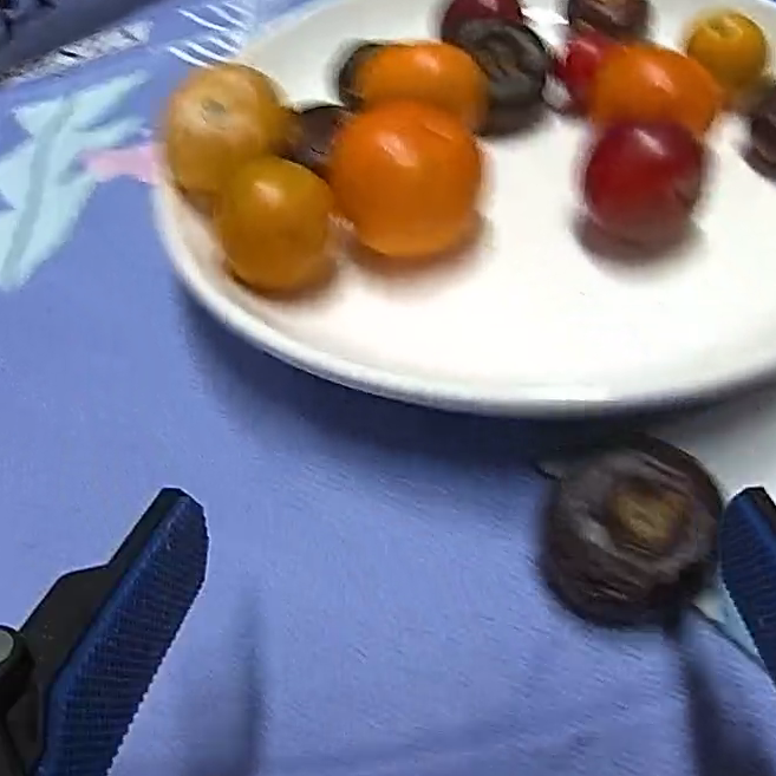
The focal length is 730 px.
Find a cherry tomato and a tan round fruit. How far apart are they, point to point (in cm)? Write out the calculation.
Cherry tomato: at (645, 171), depth ~ 19.3 cm
Tan round fruit: at (225, 118), depth ~ 20.6 cm
Difference in the image plane ~ 12.3 cm
Depth difference = 20.6 - 19.3 = 1.3 cm
Distance = sqrt(difference in the image plane**2 + depth difference**2) = sqrt(12.3**2 + 1.3**2) = 12.4 cm
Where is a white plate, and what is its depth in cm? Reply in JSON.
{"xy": [527, 321], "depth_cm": 20.1}
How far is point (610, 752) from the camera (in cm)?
12.6
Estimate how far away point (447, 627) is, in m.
0.150
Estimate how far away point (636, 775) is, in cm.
12.1
